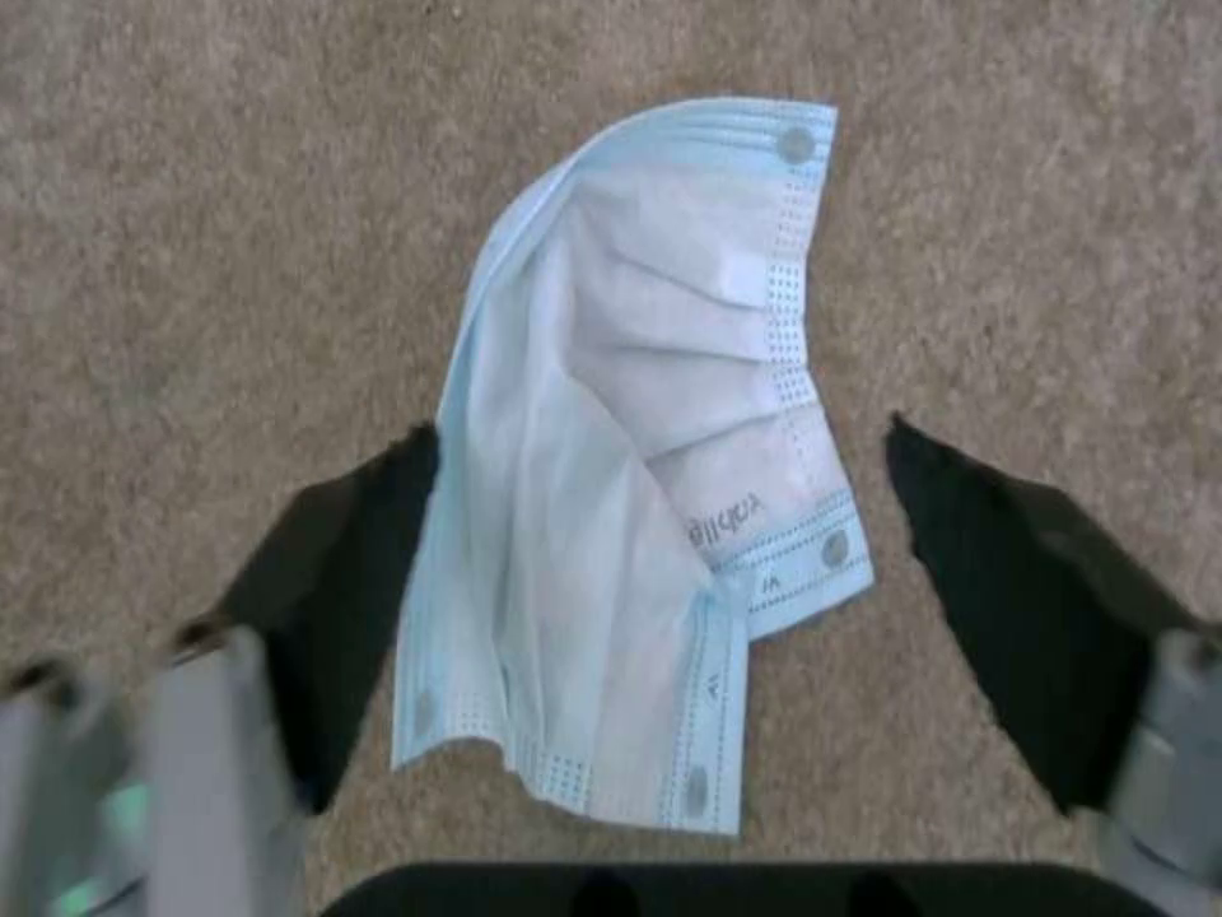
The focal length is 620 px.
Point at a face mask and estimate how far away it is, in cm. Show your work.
Location: (642, 511)
Endpoints: (439, 412), (848, 488)
Apparent size = √((848 − 439)² + (488 − 412)²) = 416 px
True size ≈ 9.8 cm
Depth = focal length × true size ÷ apparent size = 620 × 9.8 ÷ 416 = 14.6 cm
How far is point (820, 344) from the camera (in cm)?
15.8
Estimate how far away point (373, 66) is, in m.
0.174
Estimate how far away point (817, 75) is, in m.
0.165
